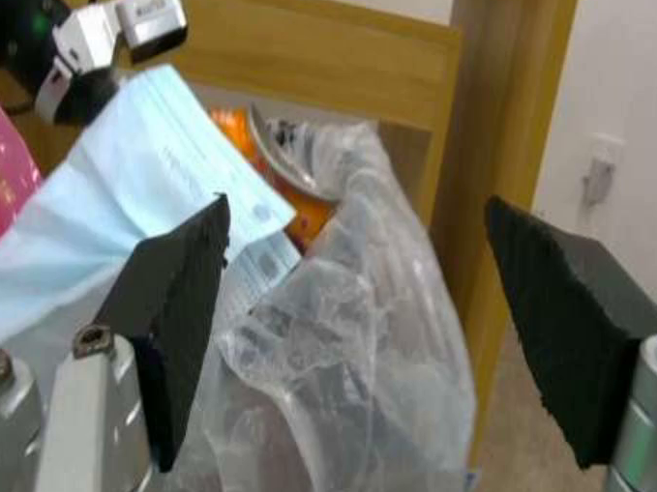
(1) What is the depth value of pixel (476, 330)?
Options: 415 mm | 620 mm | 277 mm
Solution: 620 mm
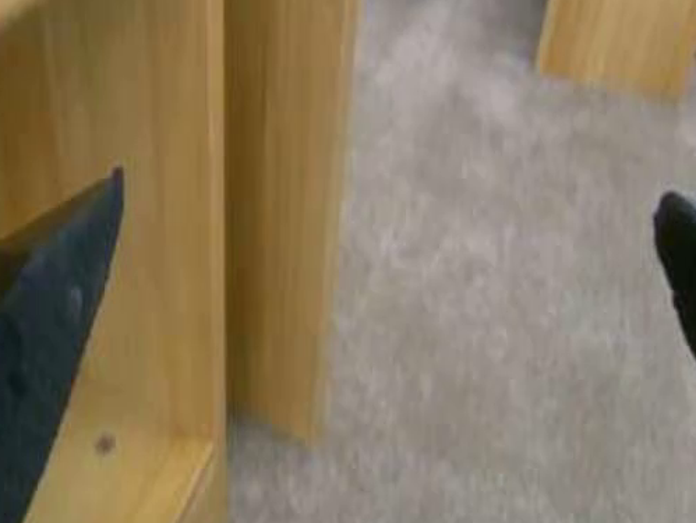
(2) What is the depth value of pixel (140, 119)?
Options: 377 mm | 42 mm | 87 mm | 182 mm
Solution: 377 mm
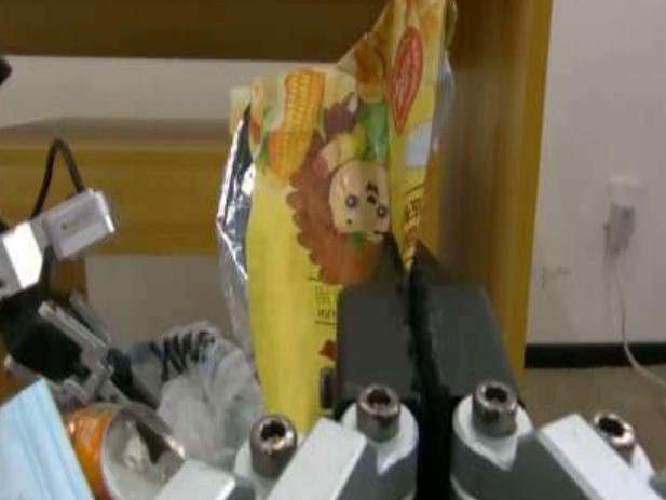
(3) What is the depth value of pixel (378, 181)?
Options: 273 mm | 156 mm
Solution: 156 mm
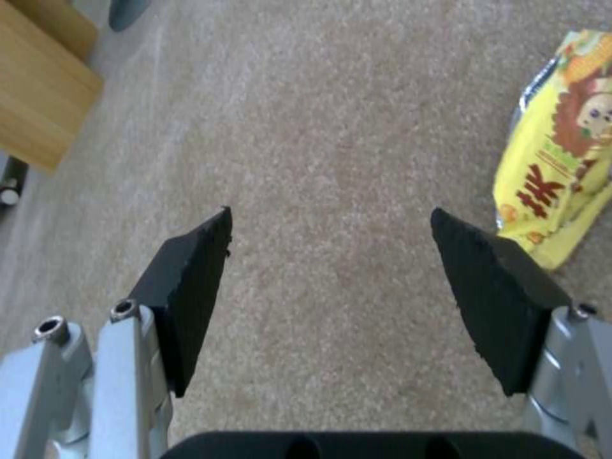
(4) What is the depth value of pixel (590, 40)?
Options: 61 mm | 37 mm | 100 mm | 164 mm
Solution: 164 mm
